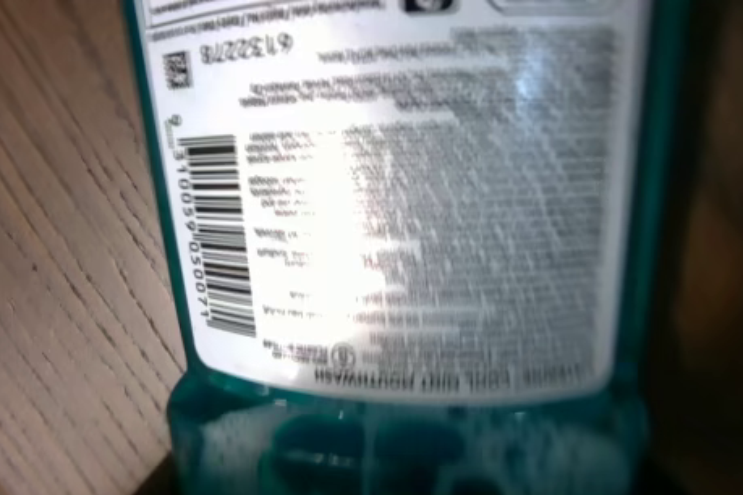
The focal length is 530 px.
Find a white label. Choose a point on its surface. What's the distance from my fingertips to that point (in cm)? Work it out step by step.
Where the fingertips would meet: at (372, 481), depth ≈ 9.5 cm
White label: at (399, 135), depth ≈ 5.3 cm
Ahead = object depth - fingertip depth = 5.3 - 9.5 = -4.2 cm
Right of the fingertips ≈ 0.3 cm
Down from the fingertips ≈ -5.0 cm
Total distance = √(ahead² + right² + down²) = √((-4.2)² + 0.3² + (-5.0)²) = 6.5 cm
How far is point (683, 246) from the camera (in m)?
0.086
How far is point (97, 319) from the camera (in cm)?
11.4
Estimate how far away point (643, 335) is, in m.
0.090
